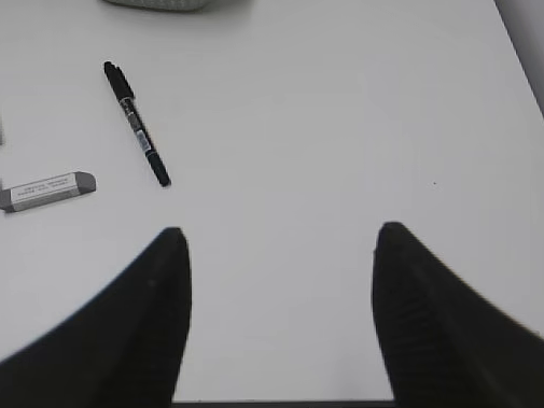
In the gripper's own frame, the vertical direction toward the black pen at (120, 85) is down.
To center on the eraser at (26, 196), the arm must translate left.
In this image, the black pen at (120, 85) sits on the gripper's left.
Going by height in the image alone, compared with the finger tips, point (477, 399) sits lower.
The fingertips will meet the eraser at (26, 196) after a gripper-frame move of 17.7cm left, 10.9cm down and 23.3cm forward.
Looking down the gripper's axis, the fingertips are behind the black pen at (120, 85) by 33.4cm.
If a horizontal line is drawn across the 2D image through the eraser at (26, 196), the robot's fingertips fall below it.
